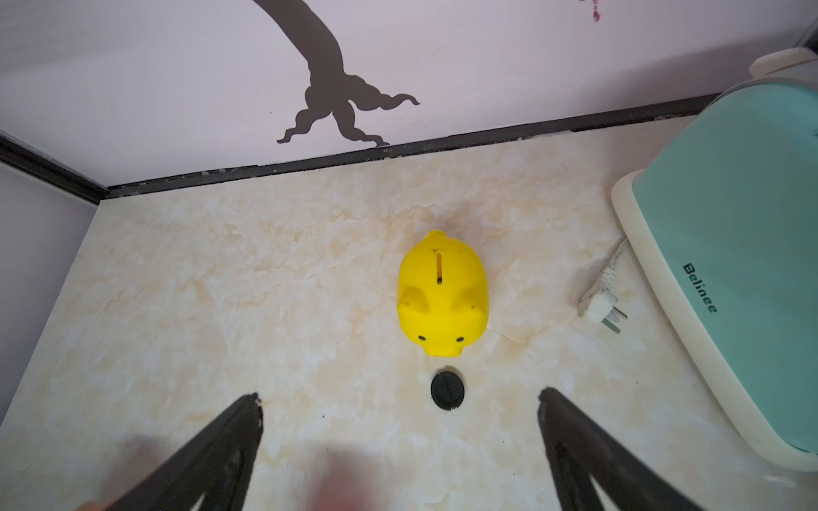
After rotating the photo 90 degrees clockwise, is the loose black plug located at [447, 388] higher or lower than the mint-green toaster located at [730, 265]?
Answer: Higher
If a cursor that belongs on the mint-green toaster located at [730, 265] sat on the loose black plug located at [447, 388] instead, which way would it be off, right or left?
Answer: Left
